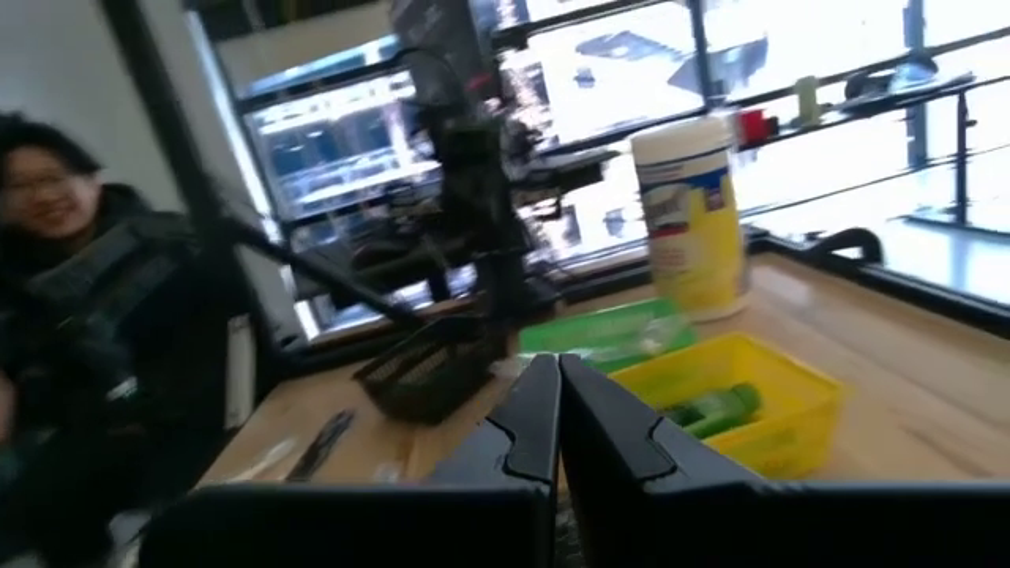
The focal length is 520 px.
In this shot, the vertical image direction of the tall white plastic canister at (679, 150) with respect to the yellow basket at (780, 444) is up.
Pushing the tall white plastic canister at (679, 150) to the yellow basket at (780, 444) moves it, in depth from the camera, closer
